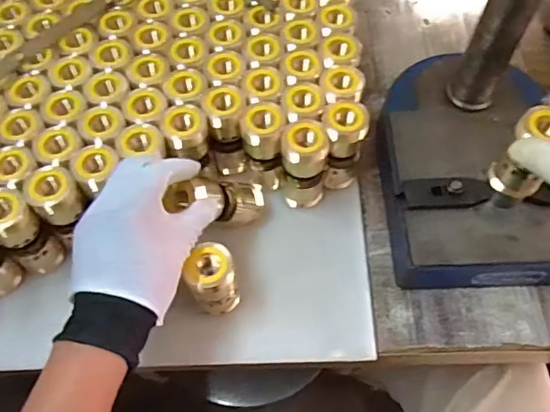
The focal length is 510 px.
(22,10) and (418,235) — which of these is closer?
(418,235)

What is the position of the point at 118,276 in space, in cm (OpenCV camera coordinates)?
(-10.9, 5.0, 35.6)

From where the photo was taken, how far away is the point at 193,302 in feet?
1.494

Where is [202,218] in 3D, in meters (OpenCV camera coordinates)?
(-0.058, 0.011, 0.412)

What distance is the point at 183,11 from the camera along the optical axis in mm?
527

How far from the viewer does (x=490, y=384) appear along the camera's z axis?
22.30 inches

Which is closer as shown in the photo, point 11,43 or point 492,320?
point 492,320

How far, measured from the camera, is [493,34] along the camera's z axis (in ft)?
1.489

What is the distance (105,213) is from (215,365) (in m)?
0.157

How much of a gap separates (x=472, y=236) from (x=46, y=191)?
368 mm

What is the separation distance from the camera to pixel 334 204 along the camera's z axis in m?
0.522

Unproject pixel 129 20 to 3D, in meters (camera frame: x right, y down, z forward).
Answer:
(-0.147, -0.186, 0.533)

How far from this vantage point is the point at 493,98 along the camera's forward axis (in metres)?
0.527

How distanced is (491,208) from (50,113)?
1.343ft

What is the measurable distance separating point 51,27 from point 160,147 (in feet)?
0.617

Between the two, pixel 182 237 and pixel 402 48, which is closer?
pixel 182 237

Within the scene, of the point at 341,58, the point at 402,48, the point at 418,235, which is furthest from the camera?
the point at 402,48

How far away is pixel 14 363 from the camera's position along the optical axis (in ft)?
1.478

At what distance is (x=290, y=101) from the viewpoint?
476mm

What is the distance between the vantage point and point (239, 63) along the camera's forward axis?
49.9 cm

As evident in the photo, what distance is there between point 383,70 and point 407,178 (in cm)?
20.0

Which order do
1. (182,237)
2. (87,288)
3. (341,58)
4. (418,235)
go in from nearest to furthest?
(87,288) → (182,237) → (418,235) → (341,58)

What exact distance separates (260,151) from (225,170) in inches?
3.17
